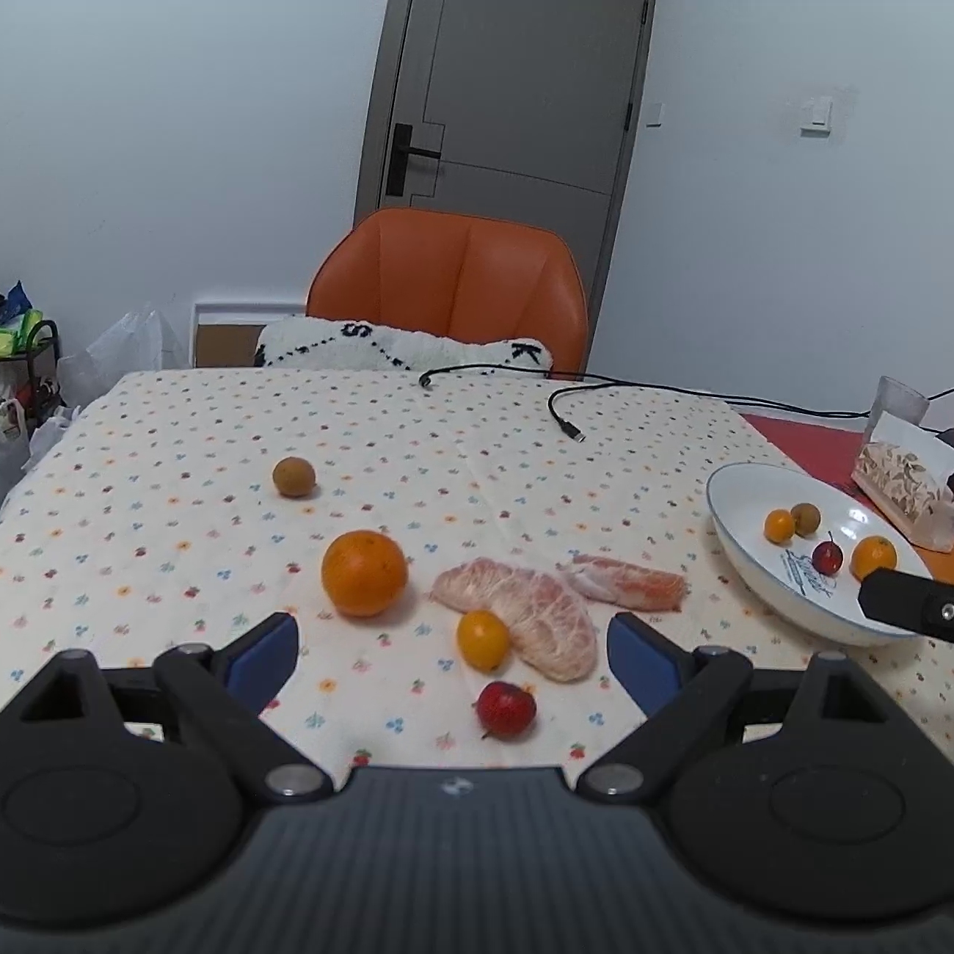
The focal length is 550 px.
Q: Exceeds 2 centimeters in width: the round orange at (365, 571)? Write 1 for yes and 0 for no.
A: 1
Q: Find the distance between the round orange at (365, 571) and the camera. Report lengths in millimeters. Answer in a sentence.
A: Looking through the camera, the round orange at (365, 571) is about 244 millimeters away.
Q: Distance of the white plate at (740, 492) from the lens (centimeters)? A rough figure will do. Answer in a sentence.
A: From the viewpoint of this photo, the white plate at (740, 492) is 38 centimeters away.
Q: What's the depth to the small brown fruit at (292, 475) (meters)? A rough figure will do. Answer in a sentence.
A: In this image, the depth of the small brown fruit at (292, 475) is roughly 0.33 meters.
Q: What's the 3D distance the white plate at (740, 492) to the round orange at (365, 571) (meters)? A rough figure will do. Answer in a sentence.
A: The real-world distance between the white plate at (740, 492) and the round orange at (365, 571) is approximately 0.30 meters.
